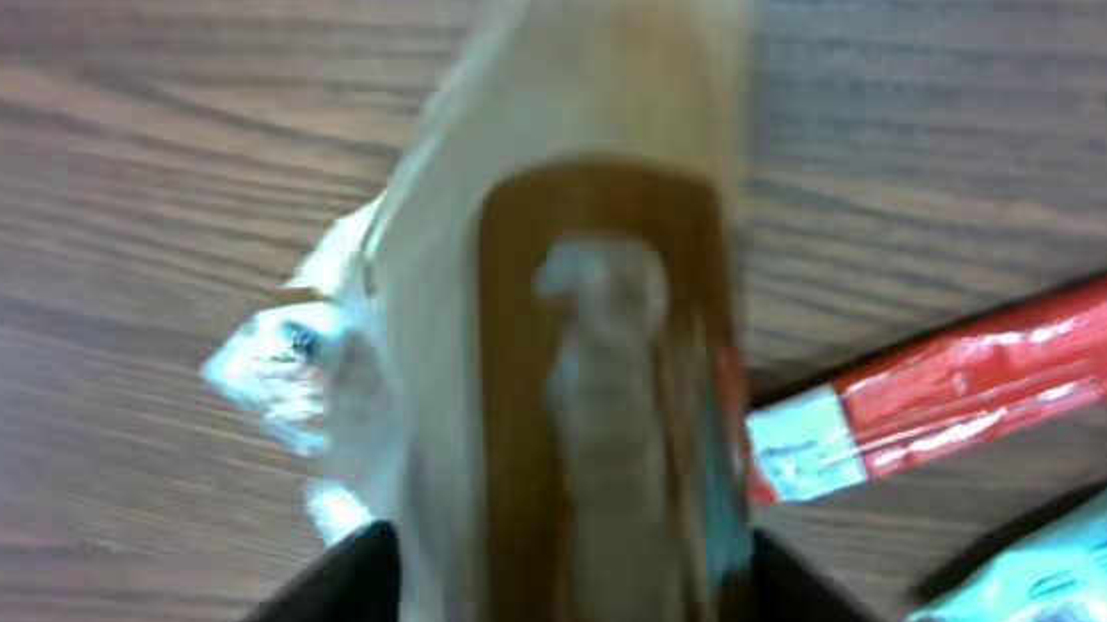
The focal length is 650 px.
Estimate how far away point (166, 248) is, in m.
0.188
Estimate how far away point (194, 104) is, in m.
0.172
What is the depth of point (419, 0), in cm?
15.6
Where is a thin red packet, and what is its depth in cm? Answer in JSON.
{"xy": [1082, 345], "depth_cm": 14.9}
